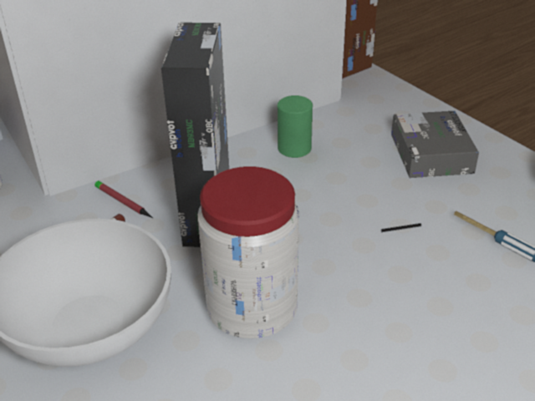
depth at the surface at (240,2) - 723 millimetres
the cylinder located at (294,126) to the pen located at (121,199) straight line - 195 millimetres
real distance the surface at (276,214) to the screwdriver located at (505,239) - 257 millimetres
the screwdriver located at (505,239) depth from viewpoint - 649 millimetres
